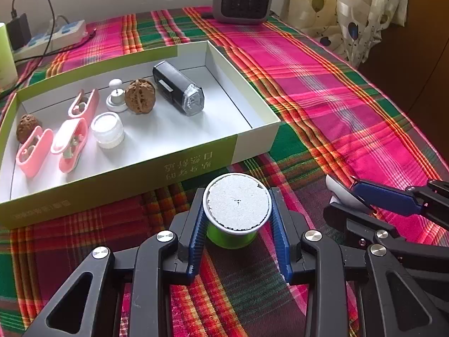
The width across the black bike light works out to 27 mm.
Going straight from the box at (153,147) to the black bike light at (177,88) covers 56 mm.
